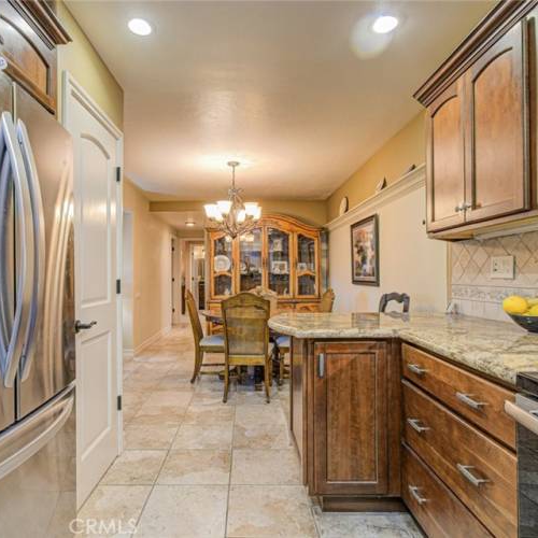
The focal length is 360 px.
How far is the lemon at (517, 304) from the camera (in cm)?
164.7
